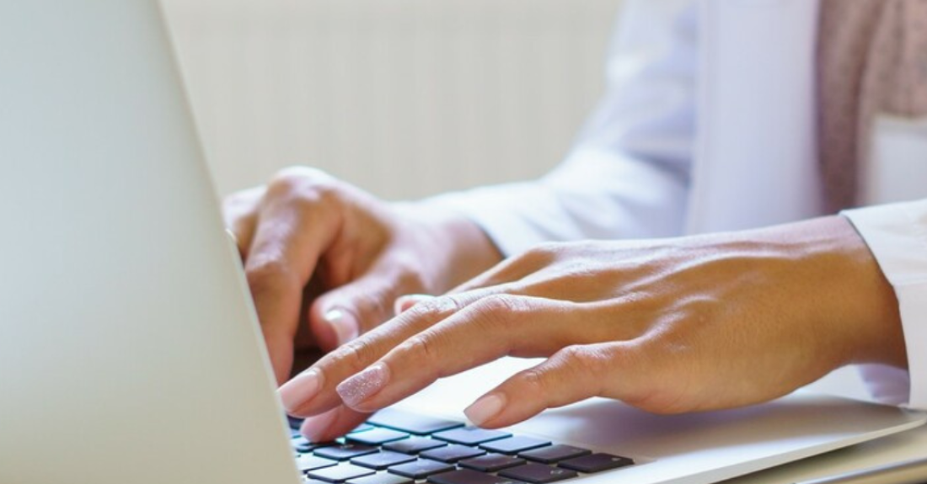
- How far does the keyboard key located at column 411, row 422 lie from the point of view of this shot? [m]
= 0.463
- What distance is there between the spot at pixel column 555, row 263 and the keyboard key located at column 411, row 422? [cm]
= 5.9
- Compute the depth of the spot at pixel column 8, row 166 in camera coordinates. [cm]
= 34.5
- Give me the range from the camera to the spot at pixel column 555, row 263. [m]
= 0.496
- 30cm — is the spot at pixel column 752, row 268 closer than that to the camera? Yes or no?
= No.
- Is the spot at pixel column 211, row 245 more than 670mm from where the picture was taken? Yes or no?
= No.
